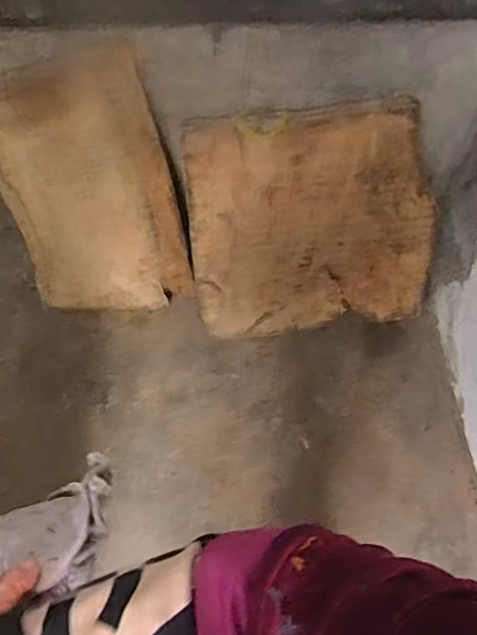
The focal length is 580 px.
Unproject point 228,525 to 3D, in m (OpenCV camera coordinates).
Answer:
(-0.024, 0.458, 1.264)

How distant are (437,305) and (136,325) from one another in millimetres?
719

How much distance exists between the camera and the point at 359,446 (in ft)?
4.43

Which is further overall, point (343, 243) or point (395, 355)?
point (395, 355)

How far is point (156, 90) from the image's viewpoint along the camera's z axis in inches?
39.84

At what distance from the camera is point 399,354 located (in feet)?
4.62

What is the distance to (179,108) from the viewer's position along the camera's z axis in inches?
40.91

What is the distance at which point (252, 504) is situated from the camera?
1298 millimetres

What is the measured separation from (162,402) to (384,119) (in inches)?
29.65

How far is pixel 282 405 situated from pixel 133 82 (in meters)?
0.76

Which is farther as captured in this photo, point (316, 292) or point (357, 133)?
point (316, 292)

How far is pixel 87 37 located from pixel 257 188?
0.40 m

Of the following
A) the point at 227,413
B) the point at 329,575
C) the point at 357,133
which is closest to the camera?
the point at 329,575

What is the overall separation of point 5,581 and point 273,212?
2.912 feet

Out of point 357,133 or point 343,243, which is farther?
point 343,243

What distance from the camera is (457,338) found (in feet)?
4.39

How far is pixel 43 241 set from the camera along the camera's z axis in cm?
120.8

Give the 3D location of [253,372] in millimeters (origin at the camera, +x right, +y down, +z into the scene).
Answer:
(33, 130, 1372)

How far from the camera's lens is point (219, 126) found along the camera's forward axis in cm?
103.4

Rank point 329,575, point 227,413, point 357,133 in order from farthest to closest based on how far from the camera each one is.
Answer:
point 227,413 > point 357,133 > point 329,575

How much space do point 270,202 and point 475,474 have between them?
0.74 m

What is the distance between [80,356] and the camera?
1331 mm

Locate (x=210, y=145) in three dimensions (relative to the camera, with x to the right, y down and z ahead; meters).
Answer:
(-0.053, -0.310, 1.054)
